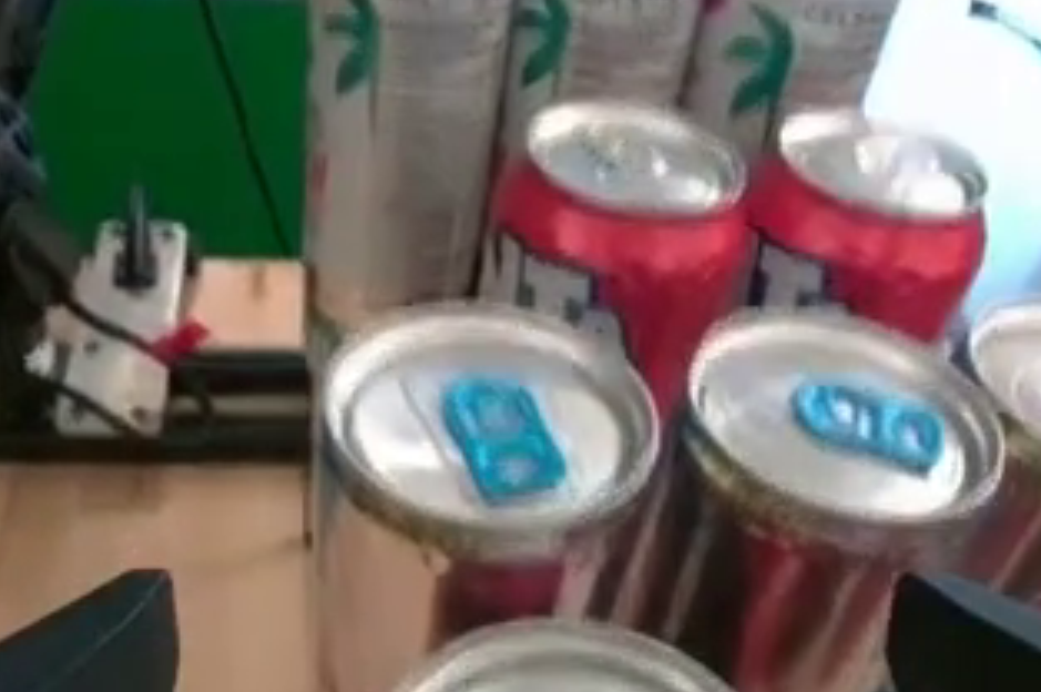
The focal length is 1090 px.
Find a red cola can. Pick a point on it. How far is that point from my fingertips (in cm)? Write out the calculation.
Where the fingertips would meet: pixel (563, 621), depth ≈ 10.9 cm
Red cola can: pixel (616, 224), depth ≈ 24.6 cm
Forward = object depth - fingertip depth = 24.6 - 10.9 = 13.7 cm
Right of the fingertips ≈ 2.6 cm
Down from the fingertips ≈ -6.7 cm
Straight-line distance = sqrt(forward^2 + right^2 + down^2) = sqrt(13.7^2 + 2.6^2 + (-6.7)^2) = 15.5 cm
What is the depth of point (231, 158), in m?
1.463
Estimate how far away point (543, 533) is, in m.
0.155
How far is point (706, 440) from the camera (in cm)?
16.8
